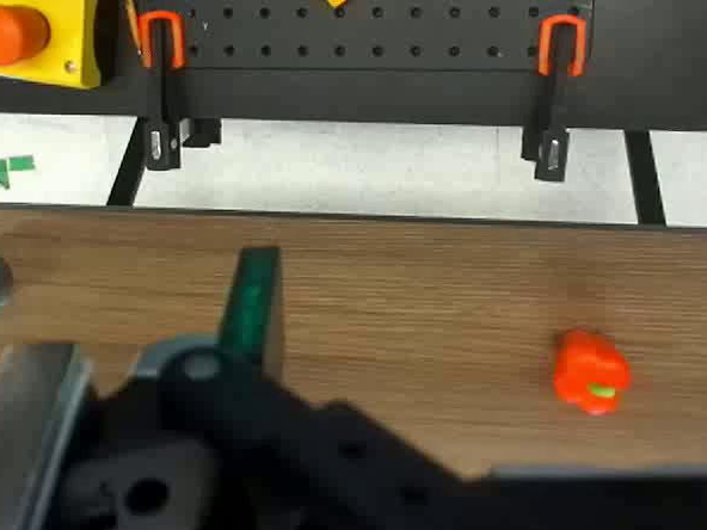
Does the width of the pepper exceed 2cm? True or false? True.
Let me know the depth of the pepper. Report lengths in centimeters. 60.2
